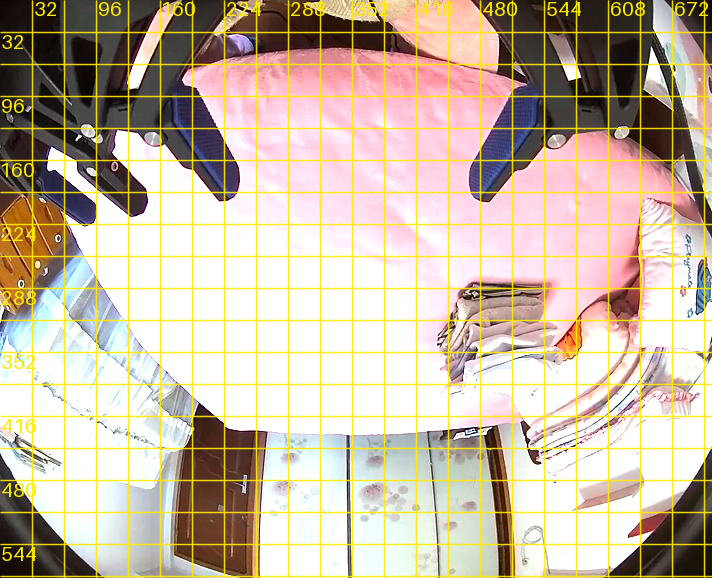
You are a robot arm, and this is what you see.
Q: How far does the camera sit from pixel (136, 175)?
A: about 13.8 in
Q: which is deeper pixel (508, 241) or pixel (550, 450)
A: pixel (550, 450)
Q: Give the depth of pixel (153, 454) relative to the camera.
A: about 47.4 in
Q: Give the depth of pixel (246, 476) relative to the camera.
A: about 81.7 in
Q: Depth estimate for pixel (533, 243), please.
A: about 19.1 in
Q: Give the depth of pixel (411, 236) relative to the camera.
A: about 18.8 in
